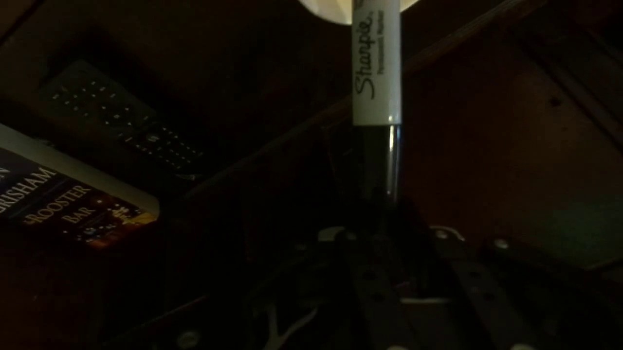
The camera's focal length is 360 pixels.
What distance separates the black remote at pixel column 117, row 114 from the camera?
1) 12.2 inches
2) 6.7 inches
1)
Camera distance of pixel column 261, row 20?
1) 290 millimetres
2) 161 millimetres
1)
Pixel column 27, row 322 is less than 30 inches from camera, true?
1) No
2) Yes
2)
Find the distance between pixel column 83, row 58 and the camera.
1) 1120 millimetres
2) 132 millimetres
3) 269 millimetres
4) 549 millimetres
3)
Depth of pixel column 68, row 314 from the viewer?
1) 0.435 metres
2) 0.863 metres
1)
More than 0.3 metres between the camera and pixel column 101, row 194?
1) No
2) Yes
2)
